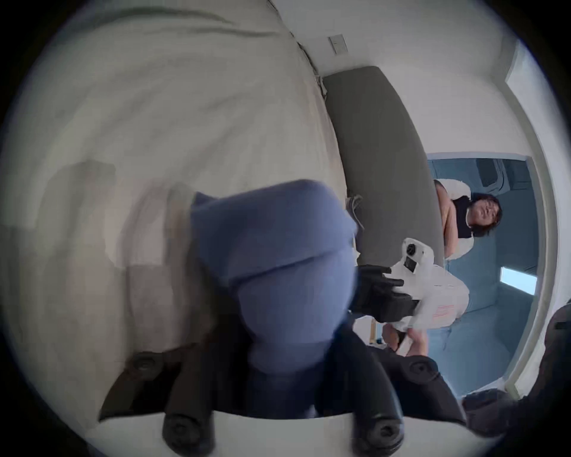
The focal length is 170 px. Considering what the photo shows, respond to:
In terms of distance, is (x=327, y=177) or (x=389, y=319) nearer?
(x=389, y=319)

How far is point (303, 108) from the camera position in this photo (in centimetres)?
33.2

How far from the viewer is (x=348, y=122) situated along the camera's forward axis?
0.849m

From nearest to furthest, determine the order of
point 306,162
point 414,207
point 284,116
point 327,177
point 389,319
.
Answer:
point 389,319
point 284,116
point 306,162
point 327,177
point 414,207

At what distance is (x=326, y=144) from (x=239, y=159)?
1.558ft

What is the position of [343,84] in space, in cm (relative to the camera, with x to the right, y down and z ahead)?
(40.5, -103.0, 86.6)

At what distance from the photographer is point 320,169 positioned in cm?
37.2

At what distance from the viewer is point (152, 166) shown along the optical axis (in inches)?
2.50

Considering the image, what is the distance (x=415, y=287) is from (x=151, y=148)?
10.15 inches

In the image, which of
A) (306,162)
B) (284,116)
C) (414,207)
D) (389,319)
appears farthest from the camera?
(414,207)

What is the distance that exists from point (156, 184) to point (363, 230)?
2.803 feet

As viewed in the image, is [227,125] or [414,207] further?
[414,207]

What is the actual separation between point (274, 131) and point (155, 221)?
175 mm

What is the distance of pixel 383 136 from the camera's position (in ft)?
2.466

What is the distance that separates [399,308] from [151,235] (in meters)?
0.207

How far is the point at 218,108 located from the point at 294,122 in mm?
192

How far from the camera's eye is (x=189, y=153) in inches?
3.31

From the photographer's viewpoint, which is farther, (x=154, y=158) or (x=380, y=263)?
(x=380, y=263)

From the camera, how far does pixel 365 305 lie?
15.5cm

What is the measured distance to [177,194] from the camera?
0.077 m

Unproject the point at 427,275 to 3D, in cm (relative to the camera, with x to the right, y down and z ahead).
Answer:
(16.2, 5.3, 14.5)

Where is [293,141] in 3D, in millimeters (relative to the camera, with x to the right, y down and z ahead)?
(13, -137, 244)

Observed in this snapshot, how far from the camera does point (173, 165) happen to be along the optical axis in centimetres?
7.5
